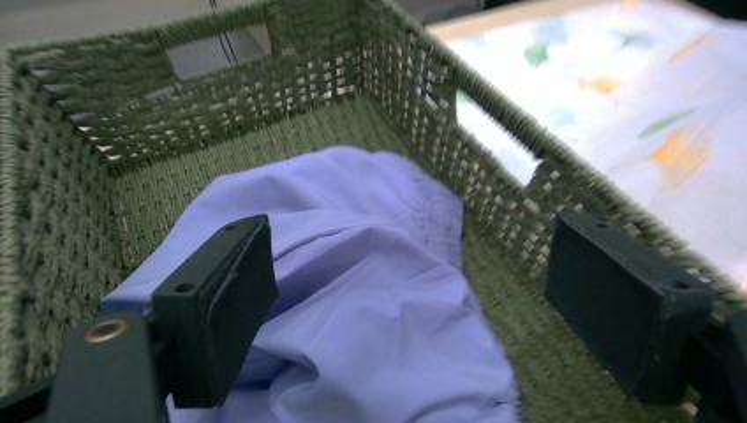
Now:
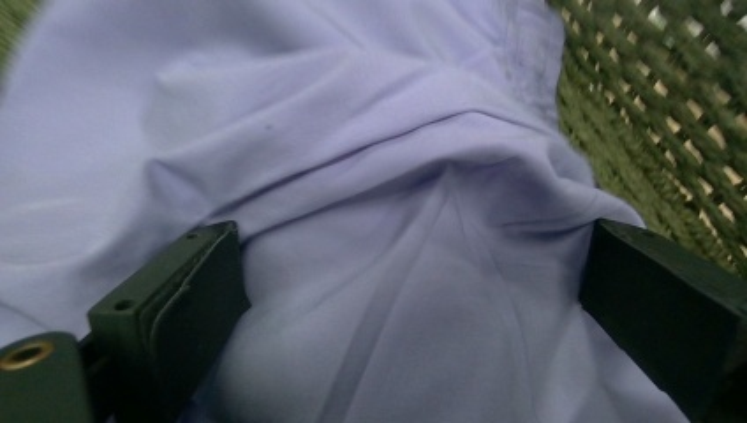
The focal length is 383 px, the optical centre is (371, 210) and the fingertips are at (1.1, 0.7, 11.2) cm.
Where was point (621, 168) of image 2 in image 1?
[507, 282]
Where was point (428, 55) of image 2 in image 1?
[373, 214]
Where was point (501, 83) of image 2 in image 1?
[415, 229]
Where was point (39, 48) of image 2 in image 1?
[190, 211]
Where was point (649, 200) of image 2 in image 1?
[526, 301]
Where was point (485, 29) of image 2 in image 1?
[412, 204]
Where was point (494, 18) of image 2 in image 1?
[417, 199]
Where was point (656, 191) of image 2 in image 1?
[531, 296]
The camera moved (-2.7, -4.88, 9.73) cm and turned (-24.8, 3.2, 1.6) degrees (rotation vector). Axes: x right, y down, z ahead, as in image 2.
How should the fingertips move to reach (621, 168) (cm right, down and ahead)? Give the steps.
Match in image 1: (507, 282)
Lens distortion: small
Without the rotation = (507, 282) rotated by (24.8, -3.2, -1.6) degrees = (485, 110)
Shift in x = 485 - 621 = -136 px
Pixels from centre = 485 - 371 = 114 px
Depth = (focal length · move right - pixels from centre · move ahead) / shift = (383 · (-2.7) - 114 · 9.73) / (-136) = (-1034.1 - 1109.22) / (-136) = -2143.32 / (-136) = 15.8 cm
Right of the camera = (x - centre x) · depth / focal length = (621 - 371) · 15.8 / 383 = 10.3 cm
Down from the camera = (y - centre y) · depth / focal length = (168 - 210) · 15.8 / 383 = -1.7 cm
Offset = (right, down, depth) - fingertips = (10.3, -1.7, 15.8) - (1.1, 0.7, 11.2) = (9.2, -2.4, 4.6) cm
If I closed now, would that point be between the fingertips? no
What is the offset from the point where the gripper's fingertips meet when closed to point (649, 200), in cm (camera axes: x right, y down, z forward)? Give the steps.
Match in image 1: (526, 301)
Lens distortion: small
Without the rotation = (526, 301) rotated by (24.8, -3.2, -1.6) degrees = (501, 128)
Shift in x = 501 - 649 = -148 px
Pixels from centre = 501 - 371 = 130 px
Depth = (focal length · move right - pixels from centre · move ahead) / shift = (383 · (-2.7) - 130 · 9.73) / (-148) = (-1034.1 - 1264.9) / (-148) = -2299 / (-148) = 15.5 cm
Right of the camera = (x - centre x) · depth / focal length = (649 - 371) · 15.5 / 383 = 11.3 cm
Down from the camera = (y - centre y) · depth / focal length = (200 - 210) · 15.5 / 383 = -0.4 cm
Offset = (right, down, depth) - fingertips = (11.3, -0.4, 15.5) - (1.1, 0.7, 11.2) = (10.2, -1.1, 4.3) cm
If I closed now, would that point be between the fingertips? no
